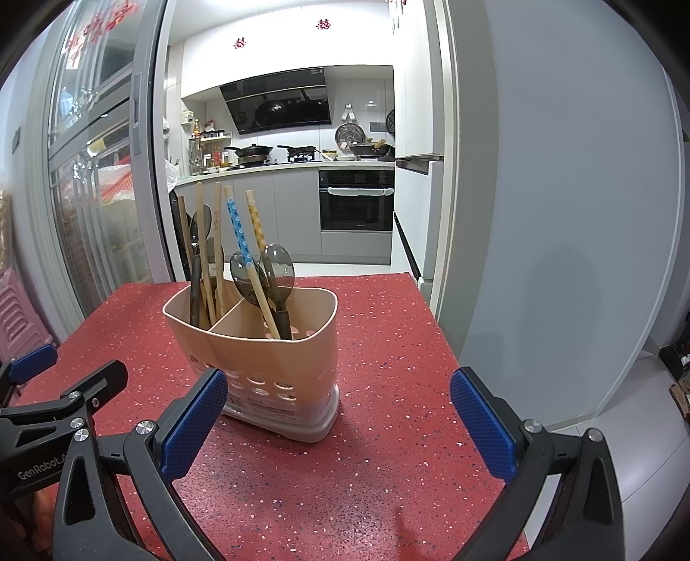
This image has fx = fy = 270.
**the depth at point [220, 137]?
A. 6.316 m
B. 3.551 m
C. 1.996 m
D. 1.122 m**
C

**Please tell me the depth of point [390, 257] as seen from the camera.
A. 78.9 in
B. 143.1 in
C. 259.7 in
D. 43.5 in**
A

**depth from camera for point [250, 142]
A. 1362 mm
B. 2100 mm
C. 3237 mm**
B

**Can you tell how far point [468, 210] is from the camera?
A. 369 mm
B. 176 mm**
A

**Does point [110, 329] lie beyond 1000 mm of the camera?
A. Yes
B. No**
B

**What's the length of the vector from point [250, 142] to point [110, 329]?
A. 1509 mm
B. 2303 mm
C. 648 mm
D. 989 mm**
B

